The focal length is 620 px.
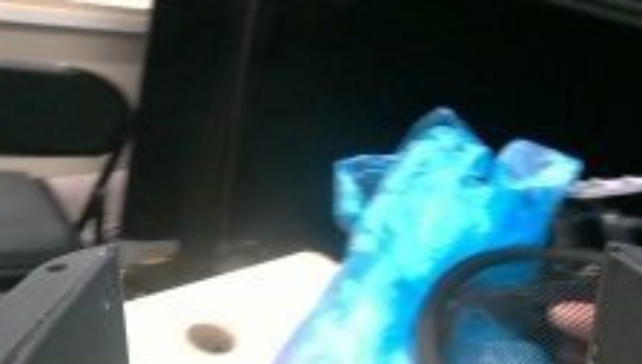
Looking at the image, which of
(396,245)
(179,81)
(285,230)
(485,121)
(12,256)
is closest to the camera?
(396,245)

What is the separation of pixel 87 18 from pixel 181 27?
0.256 metres

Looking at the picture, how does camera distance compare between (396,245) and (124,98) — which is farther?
(124,98)

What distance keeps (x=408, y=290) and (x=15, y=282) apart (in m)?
0.856

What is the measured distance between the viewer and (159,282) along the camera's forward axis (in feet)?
6.033

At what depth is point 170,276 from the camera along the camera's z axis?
1878mm

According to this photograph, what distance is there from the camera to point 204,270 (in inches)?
73.96

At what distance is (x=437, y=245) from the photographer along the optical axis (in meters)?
0.380

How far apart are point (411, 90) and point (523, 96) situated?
0.951 feet

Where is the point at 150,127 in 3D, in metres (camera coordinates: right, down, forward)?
(-0.459, -0.144, 1.674)

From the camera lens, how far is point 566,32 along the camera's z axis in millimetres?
1308

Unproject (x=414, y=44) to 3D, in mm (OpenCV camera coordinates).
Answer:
(223, -329, 1553)

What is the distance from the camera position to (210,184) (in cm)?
179.3

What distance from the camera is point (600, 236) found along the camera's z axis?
14.79 inches

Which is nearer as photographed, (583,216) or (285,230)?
(583,216)

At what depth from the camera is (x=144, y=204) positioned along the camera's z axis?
178.4 cm

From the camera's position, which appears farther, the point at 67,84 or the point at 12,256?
the point at 12,256

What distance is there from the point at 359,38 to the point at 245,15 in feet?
0.986

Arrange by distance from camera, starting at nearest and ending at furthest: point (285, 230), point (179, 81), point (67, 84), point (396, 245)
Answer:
point (396, 245) < point (67, 84) < point (179, 81) < point (285, 230)

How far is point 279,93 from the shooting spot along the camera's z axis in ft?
5.872

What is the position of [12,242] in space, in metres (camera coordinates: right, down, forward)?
(-0.536, 0.104, 1.054)

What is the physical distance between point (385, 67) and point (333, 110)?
20.0 centimetres

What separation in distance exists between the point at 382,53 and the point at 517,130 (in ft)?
1.349
